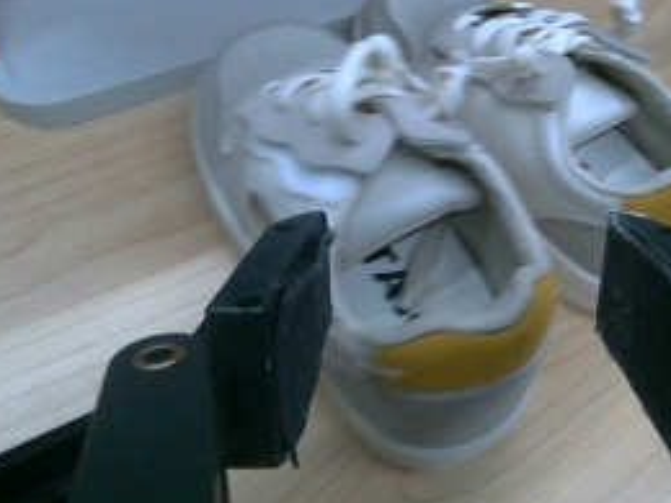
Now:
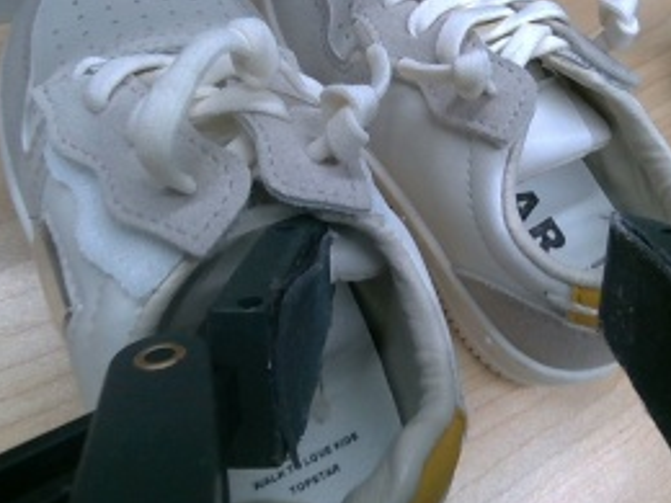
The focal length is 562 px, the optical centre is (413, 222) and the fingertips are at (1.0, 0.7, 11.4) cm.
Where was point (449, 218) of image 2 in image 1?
[522, 170]
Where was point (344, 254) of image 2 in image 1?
[451, 186]
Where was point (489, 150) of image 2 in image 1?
[544, 113]
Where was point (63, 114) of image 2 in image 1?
[260, 115]
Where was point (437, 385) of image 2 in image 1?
[532, 259]
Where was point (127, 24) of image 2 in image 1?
[281, 66]
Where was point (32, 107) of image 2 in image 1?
[230, 121]
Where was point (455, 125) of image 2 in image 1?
[517, 100]
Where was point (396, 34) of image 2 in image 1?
[466, 50]
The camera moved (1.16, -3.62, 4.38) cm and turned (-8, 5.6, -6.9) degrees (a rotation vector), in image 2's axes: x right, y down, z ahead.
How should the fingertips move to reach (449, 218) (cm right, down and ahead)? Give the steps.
In image 1: (522, 170)
Lens distortion: small
Corrected for the turn = (522, 170) rotated by (8, -5.6, 6.9) degrees = (478, 101)
Disparity in y = 101 − 218 = -117 px
Pixels from centre = 101 − 222 = -121 px
Depth = (focal length × move down − pixels from centre × move ahead) / disparity = (562 × (-3.62) − (-121) × 4.38) / (-117) = (-2034.44 − (-529.98)) / (-117) = -1504.46 / (-117) = 12.9 cm
Right of the camera = (x − centre x) × depth / focal length = (449 − 413) × 12.9 / 562 = 0.8 cm
Down from the camera = (y − centre y) × depth / focal length = (218 − 222) × 12.9 / 562 = -0.1 cm
Offset = (right, down, depth) − fingertips = (0.8, -0.1, 12.9) − (1.0, 0.7, 11.4) = (-0.2, -0.8, 1.5) cm
Between the fingers? no
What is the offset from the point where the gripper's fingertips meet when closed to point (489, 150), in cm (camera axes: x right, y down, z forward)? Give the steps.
In image 1: (544, 113)
Lens distortion: small
Corrected for the turn = (544, 113) rotated by (8, -5.6, 6.9) degrees = (508, 46)
Disparity in y = 46 − 150 = -104 px
Pixels from centre = 46 − 222 = -176 px
Depth = (focal length × move down − pixels from centre × move ahead) / disparity = (562 × (-3.62) − (-176) × 4.38) / (-104) = (-2034.44 − (-770.88)) / (-104) = -1263.56 / (-104) = 12.1 cm
Right of the camera = (x − centre x) × depth / focal length = (489 − 413) × 12.1 / 562 = 1.6 cm
Down from the camera = (y − centre y) × depth / focal length = (150 − 222) × 12.1 / 562 = -1.6 cm
Offset = (right, down, depth) − fingertips = (1.6, -1.6, 12.1) − (1.0, 0.7, 11.4) = (0.6, -2.3, 0.7) cm
Between the fingers? no
